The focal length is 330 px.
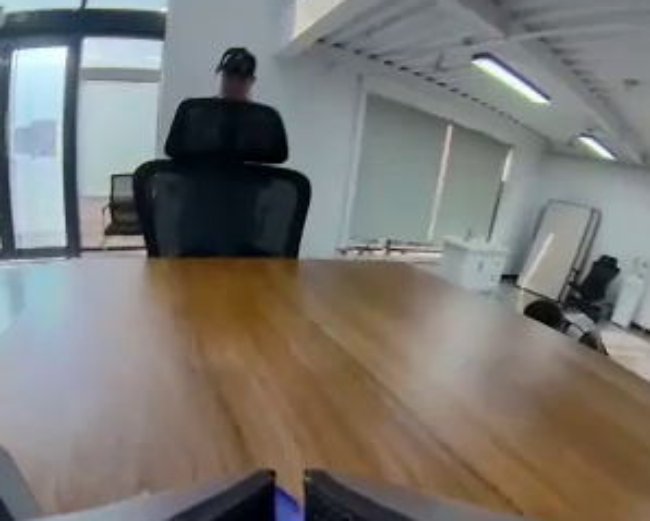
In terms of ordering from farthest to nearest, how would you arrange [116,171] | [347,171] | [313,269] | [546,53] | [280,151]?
[347,171], [116,171], [546,53], [280,151], [313,269]

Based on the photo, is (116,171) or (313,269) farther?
(116,171)

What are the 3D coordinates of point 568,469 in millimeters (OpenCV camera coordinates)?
(255, 199, 258)

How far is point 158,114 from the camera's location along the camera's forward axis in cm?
320.2

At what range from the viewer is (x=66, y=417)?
0.230 meters

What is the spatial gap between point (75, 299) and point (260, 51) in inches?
151.67

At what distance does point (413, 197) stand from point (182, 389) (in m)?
4.943

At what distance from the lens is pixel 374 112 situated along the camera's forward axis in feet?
14.127

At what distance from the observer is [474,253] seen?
14.314 feet

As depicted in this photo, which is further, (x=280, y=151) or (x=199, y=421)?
(x=280, y=151)

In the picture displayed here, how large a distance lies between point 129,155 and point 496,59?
3907 mm

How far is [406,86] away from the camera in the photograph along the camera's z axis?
435.8 centimetres

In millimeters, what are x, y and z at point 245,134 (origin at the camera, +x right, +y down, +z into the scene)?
(-224, -373, 928)

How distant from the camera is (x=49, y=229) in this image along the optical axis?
124.32 inches

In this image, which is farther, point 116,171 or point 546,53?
point 116,171

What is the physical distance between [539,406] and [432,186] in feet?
16.391

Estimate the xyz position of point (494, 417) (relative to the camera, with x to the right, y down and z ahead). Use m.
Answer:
(0.200, 0.174, 0.337)

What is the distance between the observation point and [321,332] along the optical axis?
1.623 ft

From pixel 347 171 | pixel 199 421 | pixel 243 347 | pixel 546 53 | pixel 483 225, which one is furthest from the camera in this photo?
pixel 483 225

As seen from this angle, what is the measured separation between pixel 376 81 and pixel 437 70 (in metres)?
0.799

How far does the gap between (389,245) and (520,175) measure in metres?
2.985

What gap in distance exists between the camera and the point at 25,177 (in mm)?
2900

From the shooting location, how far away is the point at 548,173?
550.1 centimetres
